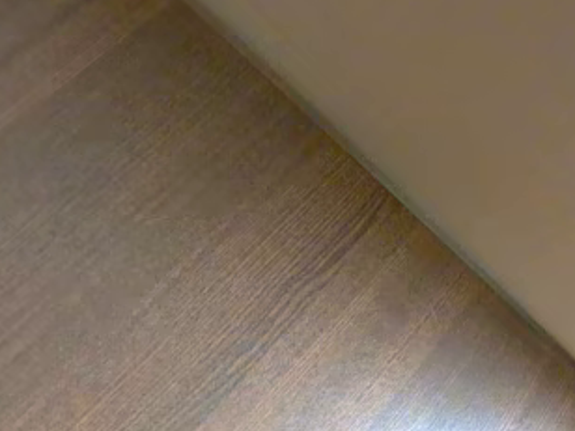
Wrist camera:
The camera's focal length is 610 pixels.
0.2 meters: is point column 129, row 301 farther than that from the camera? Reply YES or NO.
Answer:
YES.
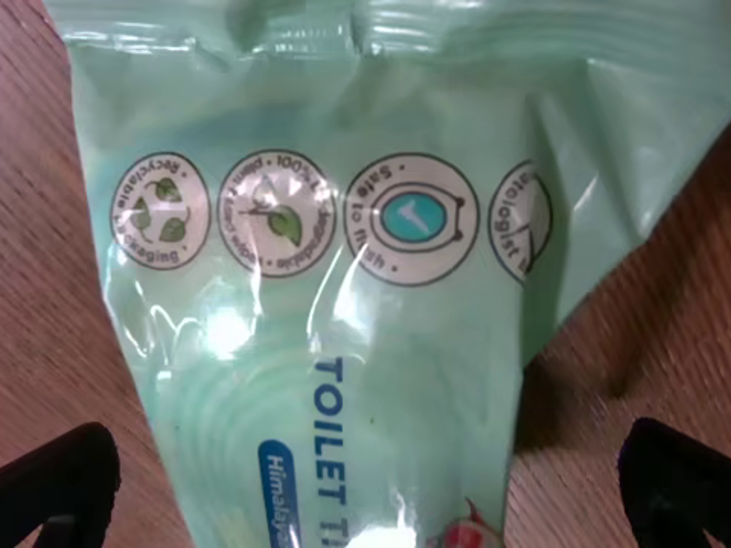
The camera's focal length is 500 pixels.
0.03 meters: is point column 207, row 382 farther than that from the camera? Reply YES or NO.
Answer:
YES.
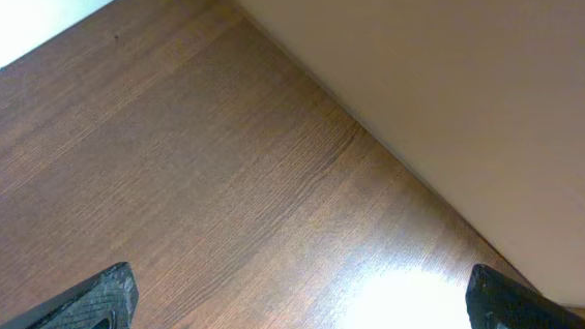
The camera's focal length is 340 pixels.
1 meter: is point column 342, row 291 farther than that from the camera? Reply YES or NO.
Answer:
NO.
